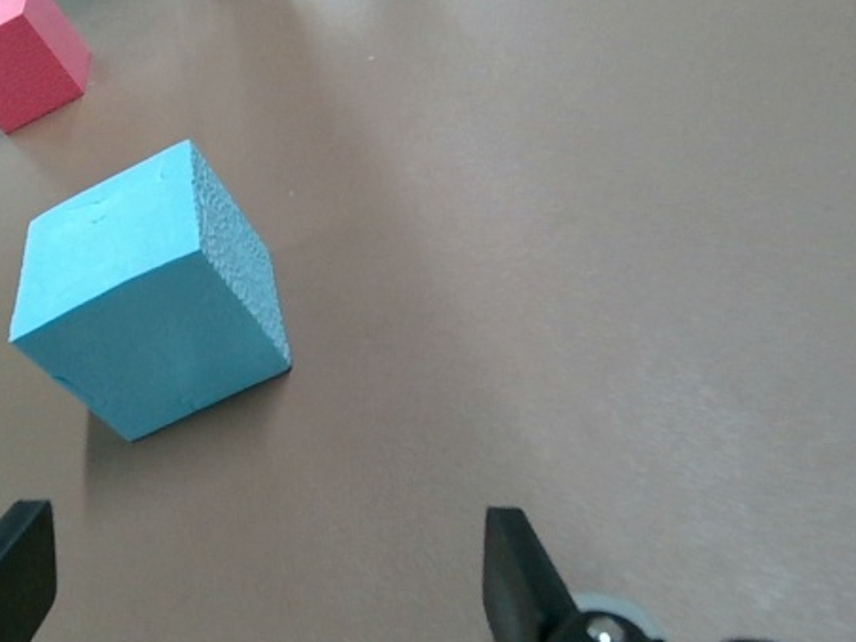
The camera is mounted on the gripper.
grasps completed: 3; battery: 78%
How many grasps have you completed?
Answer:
I have completed 3 grasps.
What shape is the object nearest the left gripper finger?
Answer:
It is shaped like a cube.
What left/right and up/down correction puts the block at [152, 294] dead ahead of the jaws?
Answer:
0.04 m left, 0.04 m up
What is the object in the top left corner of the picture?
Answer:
A pinkish-red block
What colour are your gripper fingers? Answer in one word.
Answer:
Black
